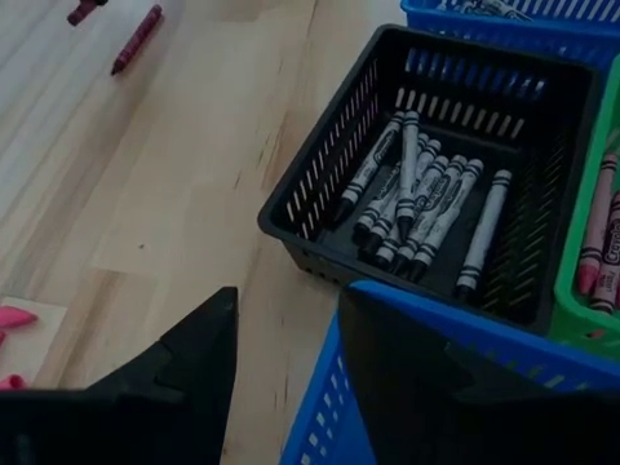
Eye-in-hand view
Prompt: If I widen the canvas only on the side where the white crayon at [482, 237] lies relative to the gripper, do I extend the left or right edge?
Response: right

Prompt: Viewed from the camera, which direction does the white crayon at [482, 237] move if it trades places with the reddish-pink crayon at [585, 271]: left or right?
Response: right

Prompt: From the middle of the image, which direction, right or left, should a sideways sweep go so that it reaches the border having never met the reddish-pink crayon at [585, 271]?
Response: left

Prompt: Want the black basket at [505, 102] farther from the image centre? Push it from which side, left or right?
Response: left

